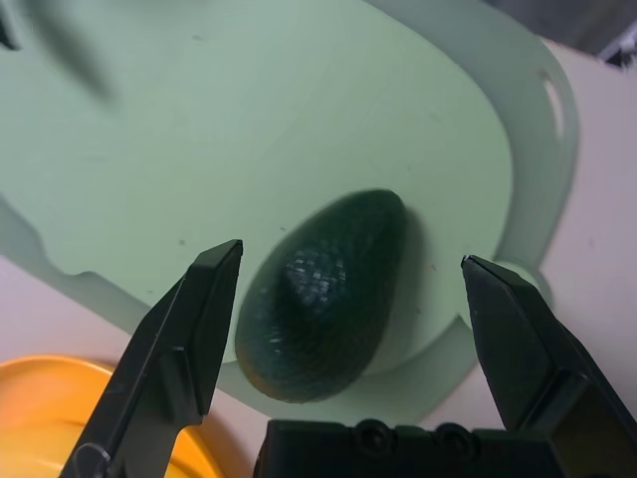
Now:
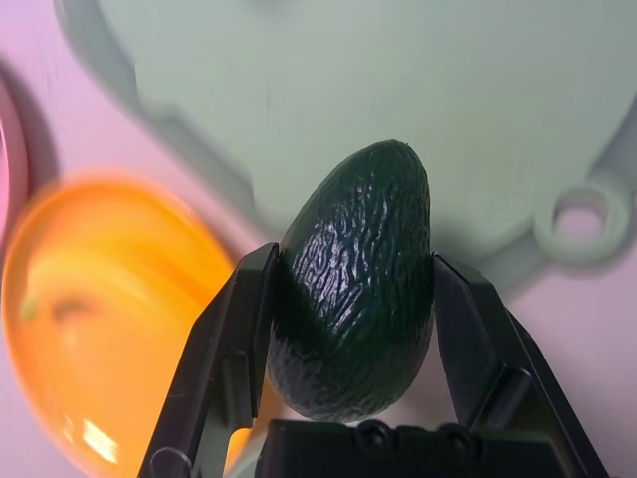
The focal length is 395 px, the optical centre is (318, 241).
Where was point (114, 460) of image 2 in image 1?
out of view
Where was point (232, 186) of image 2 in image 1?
hidden
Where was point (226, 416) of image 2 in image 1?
on the gripper
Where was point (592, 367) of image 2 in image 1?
hidden
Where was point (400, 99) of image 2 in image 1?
[310, 205]
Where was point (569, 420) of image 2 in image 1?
on the gripper
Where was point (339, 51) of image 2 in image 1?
[241, 170]
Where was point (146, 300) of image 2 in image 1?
hidden
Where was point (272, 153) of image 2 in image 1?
hidden
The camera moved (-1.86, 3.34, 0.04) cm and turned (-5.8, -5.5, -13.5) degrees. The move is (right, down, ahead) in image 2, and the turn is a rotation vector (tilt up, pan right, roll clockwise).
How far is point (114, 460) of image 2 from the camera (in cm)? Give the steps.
Match in image 1: out of view, so can't triangulate
Depth ~ 26.3 cm
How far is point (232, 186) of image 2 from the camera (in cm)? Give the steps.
Match in image 1: hidden, so can't triangulate
Depth ~ 22.4 cm
